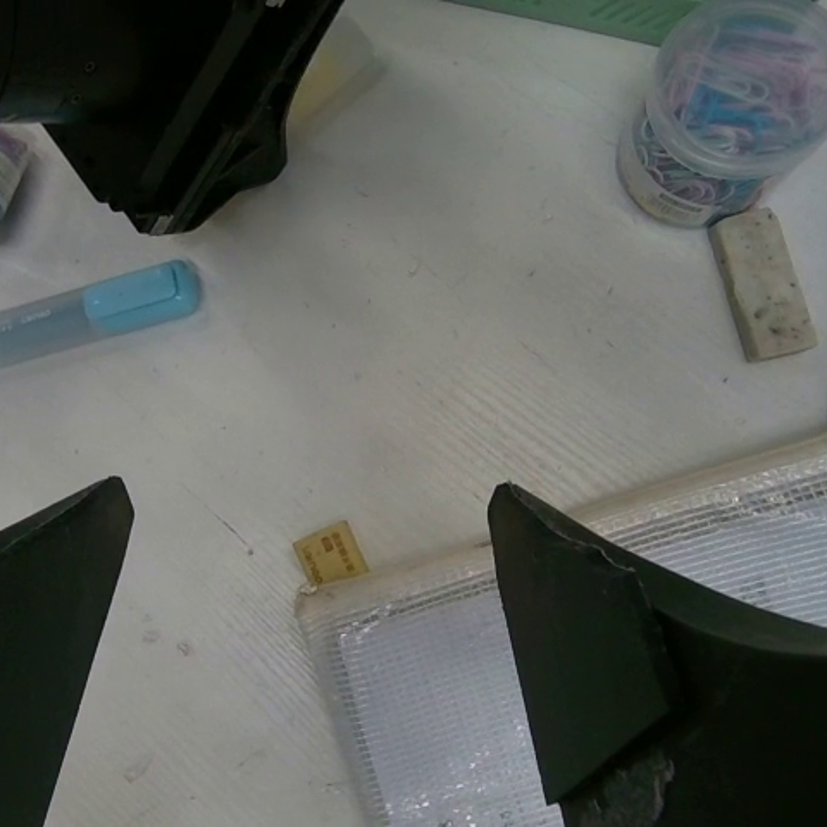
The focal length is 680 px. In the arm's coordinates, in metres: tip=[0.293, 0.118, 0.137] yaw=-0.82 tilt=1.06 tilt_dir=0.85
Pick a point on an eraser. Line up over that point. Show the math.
Eraser: at (771, 310)
Going straight down, the gripper lands at: (371, 514)
Error right in the image ≈ 0.147 m
Error up in the image ≈ 0.073 m
Image right, in the arm's axes = (cos(yaw), sin(yaw)) = (cos(-0.82), sin(-0.82)) = (0.682, -0.731)
Image up, in the arm's axes = (-sin(yaw), cos(yaw)) = (0.731, 0.682)
Move = error right · image right + error up · image up = 0.147 · (0.682, -0.731) + 0.073 · (0.731, 0.682) = (0.154, -0.058) m
Target = tip + move = (0.293, 0.118) + (0.154, -0.058) = (0.447, 0.060) m
Distance to move = √(0.154² + (-0.058)²) = 0.165 m
Lined up before moving (within 0.02 m)? 0.165 ≥ 0.02, so no
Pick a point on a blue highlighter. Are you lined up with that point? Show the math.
Blue highlighter: at (138, 300)
Going straight down, the gripper lands at: (371, 514)
Error right in the image ≈ -0.095 m
Error up in the image ≈ 0.087 m
Image right, in the arm's axes = (cos(yaw), sin(yaw)) = (cos(-0.82), sin(-0.82)) = (0.682, -0.731)
Image up, in the arm's axes = (-sin(yaw), cos(yaw)) = (0.731, 0.682)
Move = error right · image right + error up · image up = -0.095 · (0.682, -0.731) + 0.087 · (0.731, 0.682) = (-0.001, 0.129) m
Target = tip + move = (0.293, 0.118) + (-0.001, 0.129) = (0.292, 0.247) m
Distance to move = √((-0.001)² + 0.129²) = 0.129 m
Lined up (within 0.02 m)? 0.129 ≥ 0.02, so no
